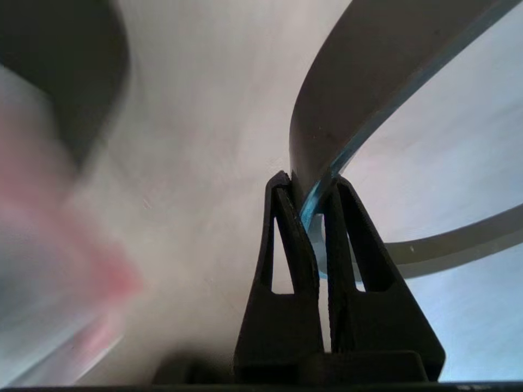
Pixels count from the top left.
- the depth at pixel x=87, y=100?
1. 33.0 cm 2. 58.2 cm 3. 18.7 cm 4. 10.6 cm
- 1
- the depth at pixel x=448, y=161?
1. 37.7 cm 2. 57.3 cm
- 1
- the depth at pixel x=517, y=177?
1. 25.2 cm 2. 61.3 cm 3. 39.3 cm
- 3
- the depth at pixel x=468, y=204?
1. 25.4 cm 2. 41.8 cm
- 2
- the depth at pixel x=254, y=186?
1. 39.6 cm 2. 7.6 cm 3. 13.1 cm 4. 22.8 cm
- 1
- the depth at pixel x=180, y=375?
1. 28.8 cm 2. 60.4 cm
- 2
